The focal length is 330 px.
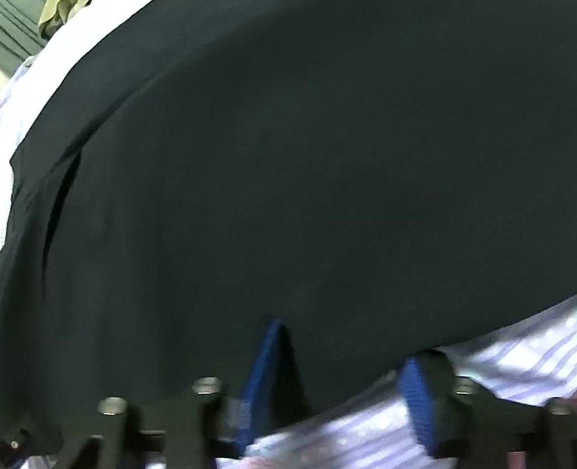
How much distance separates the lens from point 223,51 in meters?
0.165

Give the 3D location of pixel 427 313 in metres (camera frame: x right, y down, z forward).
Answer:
(0.045, 0.026, 0.101)

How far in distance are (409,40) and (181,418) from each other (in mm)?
169

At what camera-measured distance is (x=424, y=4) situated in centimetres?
13.0

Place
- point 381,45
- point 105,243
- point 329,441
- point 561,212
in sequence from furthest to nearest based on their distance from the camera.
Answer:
point 105,243 → point 381,45 → point 329,441 → point 561,212

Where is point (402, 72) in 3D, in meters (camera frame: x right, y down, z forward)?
(0.048, -0.071, 0.127)

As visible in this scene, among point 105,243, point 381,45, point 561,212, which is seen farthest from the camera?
point 105,243

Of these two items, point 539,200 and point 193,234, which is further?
point 193,234

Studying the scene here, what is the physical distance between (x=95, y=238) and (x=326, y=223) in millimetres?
141

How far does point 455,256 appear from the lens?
10.3 cm

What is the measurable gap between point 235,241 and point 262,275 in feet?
0.064

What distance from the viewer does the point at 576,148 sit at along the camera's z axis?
0.299 ft

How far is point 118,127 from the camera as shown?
0.610 feet

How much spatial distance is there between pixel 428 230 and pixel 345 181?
0.037 metres

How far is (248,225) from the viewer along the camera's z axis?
0.138m

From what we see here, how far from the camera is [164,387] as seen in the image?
0.139 metres

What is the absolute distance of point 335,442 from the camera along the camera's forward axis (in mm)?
110

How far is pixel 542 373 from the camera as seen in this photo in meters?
0.082

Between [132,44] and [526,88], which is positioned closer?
[526,88]

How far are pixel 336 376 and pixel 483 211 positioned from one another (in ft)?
0.259

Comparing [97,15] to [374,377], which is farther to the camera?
[97,15]

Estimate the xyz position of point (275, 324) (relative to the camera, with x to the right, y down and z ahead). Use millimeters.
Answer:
(-5, 32, 116)

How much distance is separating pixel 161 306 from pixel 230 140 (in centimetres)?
8.4
